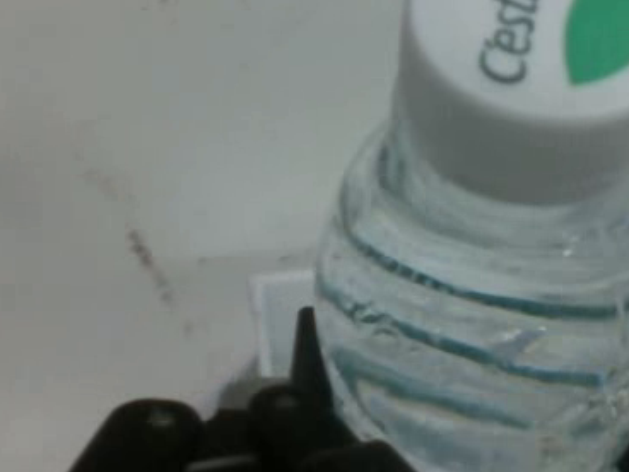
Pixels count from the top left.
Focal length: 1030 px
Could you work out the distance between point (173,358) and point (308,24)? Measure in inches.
approximately 7 inches
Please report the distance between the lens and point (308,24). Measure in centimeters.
approximately 52 centimeters
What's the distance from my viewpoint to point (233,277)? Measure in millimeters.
approximately 455 millimeters
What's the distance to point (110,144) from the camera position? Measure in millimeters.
approximately 487 millimeters
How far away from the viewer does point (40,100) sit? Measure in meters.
approximately 0.50 meters
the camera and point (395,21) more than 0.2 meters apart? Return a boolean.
true
